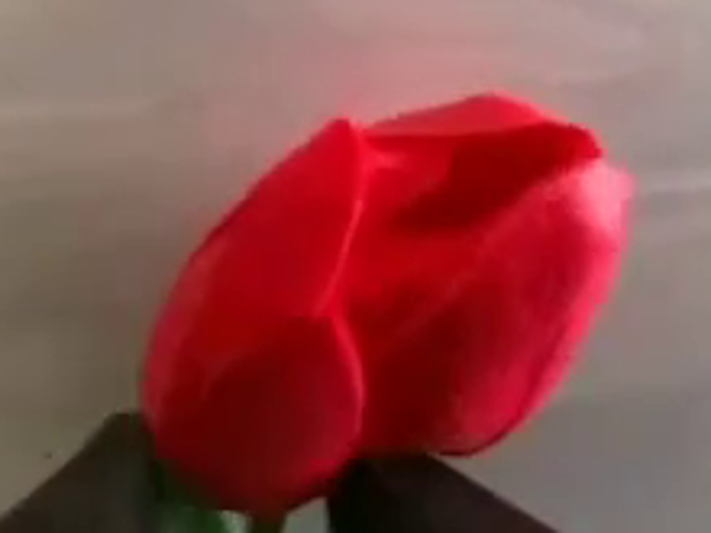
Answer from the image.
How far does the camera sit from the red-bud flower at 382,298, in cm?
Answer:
8 cm
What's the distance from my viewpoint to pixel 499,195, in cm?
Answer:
8 cm
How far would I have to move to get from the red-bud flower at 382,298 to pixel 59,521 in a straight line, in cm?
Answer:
3 cm
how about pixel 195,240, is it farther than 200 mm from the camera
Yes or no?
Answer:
No
